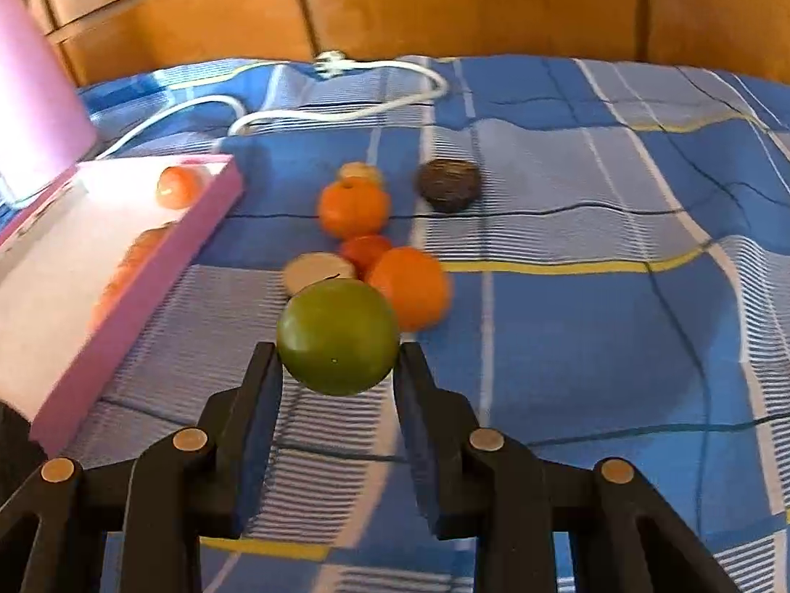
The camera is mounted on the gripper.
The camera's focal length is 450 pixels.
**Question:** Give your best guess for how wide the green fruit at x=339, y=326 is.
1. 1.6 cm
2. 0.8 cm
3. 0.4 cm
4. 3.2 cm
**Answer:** 4. 3.2 cm

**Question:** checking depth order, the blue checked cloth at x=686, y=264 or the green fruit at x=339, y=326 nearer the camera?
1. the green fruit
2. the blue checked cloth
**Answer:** 1. the green fruit

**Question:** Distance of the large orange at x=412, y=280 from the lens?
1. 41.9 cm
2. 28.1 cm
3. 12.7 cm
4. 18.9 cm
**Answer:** 4. 18.9 cm

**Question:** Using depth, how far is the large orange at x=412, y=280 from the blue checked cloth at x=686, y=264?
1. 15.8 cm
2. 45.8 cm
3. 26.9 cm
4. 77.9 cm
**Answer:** 1. 15.8 cm

